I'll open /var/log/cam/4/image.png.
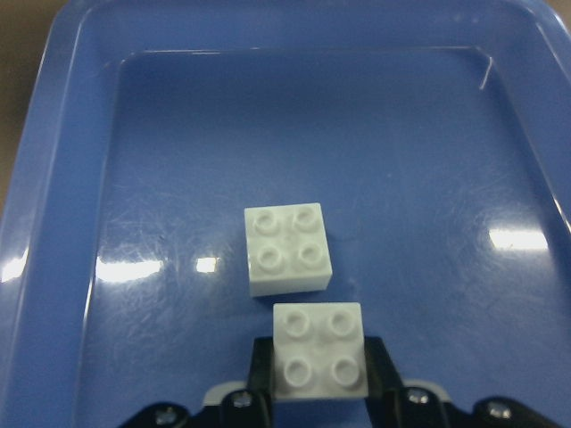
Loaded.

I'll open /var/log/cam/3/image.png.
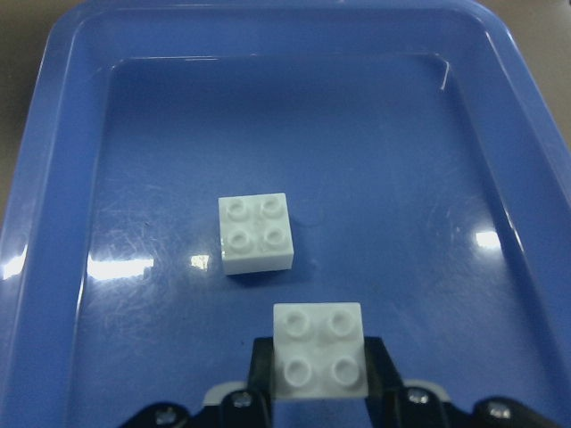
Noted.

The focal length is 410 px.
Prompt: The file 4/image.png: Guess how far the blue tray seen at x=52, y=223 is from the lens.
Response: 15.8 cm

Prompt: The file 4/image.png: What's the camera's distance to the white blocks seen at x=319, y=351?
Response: 14.7 cm

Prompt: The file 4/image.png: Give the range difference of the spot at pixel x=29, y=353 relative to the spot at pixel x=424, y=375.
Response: -2.7 cm

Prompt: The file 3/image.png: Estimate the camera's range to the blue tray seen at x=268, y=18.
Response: 24.3 cm

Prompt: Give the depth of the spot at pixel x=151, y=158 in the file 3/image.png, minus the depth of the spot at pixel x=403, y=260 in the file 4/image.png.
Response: 4.0 cm

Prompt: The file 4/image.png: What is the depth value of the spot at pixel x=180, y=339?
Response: 16.2 cm

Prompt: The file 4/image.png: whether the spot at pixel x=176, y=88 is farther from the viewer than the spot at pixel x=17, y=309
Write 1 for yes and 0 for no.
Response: 1

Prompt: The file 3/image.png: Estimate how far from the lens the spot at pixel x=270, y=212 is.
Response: 18.9 cm

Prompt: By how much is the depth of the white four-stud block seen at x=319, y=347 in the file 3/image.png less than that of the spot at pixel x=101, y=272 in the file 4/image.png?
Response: 2.7 cm

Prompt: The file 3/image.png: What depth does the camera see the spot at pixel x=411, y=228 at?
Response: 21.4 cm

